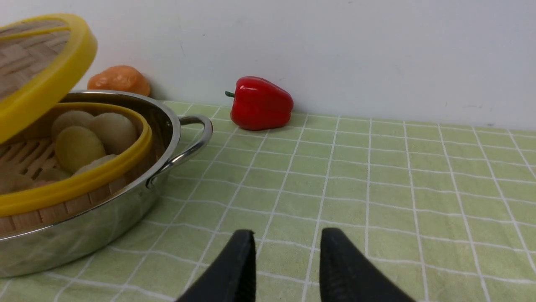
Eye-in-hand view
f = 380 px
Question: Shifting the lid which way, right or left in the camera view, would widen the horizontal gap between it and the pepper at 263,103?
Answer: Left.

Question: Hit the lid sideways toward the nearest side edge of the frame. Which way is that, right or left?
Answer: Left.

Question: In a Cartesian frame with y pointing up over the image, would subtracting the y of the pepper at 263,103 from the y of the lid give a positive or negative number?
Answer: Positive.

